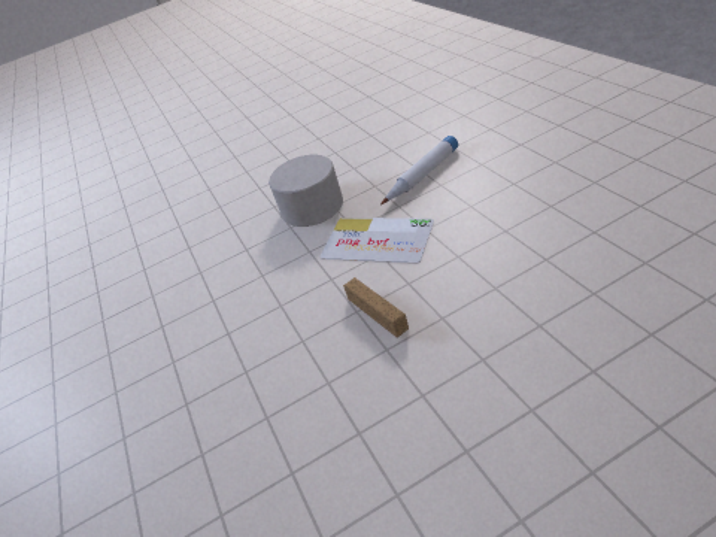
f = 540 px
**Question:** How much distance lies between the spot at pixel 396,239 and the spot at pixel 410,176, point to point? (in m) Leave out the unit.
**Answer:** 0.072

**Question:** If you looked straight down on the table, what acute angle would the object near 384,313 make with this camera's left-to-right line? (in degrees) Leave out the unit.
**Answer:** 52

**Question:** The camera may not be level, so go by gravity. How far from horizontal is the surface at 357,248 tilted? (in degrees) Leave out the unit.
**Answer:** 0

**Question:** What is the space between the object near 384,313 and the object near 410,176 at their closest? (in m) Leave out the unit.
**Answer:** 0.099

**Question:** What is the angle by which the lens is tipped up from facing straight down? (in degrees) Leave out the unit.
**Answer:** 50

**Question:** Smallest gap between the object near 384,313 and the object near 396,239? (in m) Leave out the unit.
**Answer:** 0.034

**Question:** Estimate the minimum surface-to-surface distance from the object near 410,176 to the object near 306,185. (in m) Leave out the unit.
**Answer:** 0.041

